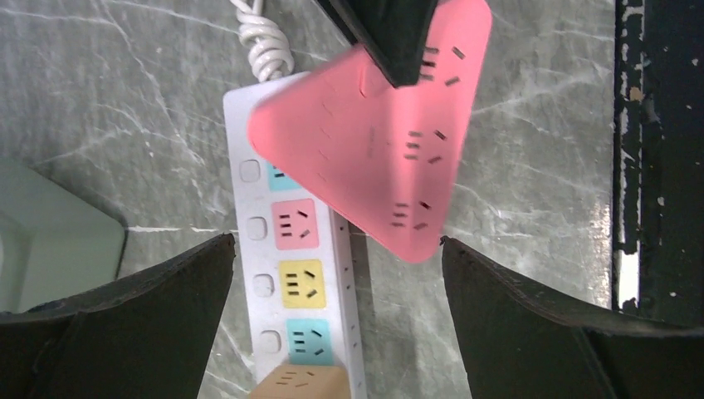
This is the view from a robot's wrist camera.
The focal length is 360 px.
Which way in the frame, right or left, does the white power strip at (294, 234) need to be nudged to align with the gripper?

Right.

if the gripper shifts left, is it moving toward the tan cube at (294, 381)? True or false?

True.

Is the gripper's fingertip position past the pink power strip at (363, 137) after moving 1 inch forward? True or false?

False.

